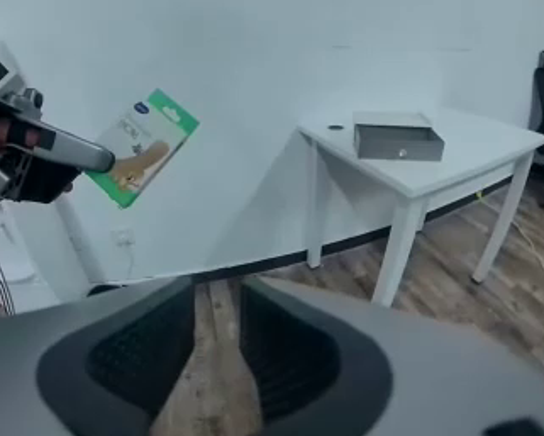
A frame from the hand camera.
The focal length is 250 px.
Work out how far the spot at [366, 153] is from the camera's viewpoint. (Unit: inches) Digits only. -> 24.3
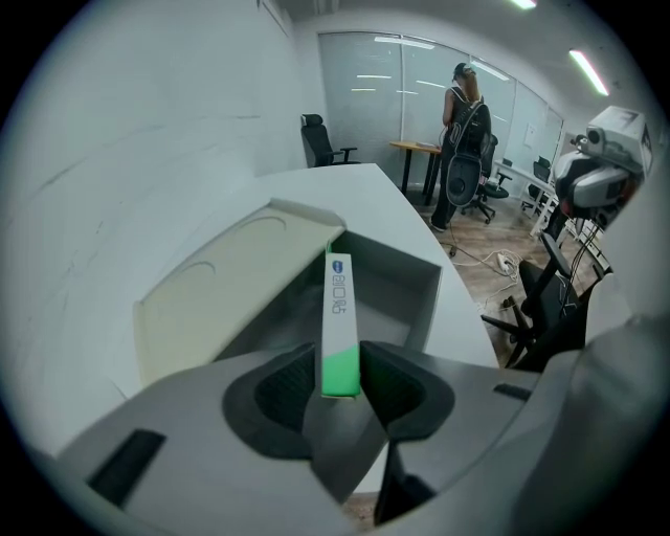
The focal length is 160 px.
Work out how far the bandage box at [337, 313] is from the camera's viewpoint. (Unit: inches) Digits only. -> 4.1
